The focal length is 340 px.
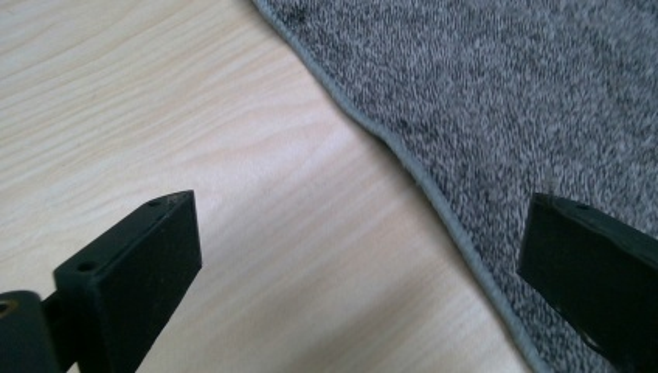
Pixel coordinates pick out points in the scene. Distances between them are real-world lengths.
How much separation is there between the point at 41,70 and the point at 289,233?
0.157 m

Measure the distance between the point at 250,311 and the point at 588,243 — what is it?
0.361ft

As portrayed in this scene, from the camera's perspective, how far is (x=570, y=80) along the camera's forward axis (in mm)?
171

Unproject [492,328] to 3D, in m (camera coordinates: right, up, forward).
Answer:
(0.063, -0.054, 0.128)

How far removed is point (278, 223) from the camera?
14.3 centimetres

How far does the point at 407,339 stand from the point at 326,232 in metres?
0.051

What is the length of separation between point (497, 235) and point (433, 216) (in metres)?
0.027

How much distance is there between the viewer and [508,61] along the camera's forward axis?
17.6cm

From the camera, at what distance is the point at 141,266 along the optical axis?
0.067m

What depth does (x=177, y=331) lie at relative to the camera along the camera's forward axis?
127 millimetres

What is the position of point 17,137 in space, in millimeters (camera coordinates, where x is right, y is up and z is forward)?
(-147, 23, 157)

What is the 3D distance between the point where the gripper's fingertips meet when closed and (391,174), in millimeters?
44

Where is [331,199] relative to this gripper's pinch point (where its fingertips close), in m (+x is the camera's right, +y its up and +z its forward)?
(-0.009, 0.002, 0.034)

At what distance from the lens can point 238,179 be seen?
0.150 m

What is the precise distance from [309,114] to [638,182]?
15.0 centimetres

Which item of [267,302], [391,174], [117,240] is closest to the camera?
[117,240]

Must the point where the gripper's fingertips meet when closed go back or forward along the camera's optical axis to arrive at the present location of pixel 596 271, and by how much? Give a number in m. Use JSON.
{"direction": "back", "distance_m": 0.042}

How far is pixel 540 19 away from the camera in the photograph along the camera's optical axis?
186 millimetres

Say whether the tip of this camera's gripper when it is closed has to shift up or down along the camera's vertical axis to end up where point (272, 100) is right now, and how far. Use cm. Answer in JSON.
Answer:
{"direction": "up", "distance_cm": 5.0}

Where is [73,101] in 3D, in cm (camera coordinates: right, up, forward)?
(-12.6, 4.2, 16.5)

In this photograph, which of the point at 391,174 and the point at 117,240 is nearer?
the point at 117,240

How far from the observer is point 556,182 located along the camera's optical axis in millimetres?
149

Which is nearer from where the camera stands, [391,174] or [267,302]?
[267,302]

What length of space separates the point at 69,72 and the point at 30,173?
0.057 m

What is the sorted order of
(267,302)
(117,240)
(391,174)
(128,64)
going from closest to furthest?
(117,240) < (267,302) < (391,174) < (128,64)

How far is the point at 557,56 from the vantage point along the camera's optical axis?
17.6cm

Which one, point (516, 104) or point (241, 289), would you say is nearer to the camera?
point (241, 289)
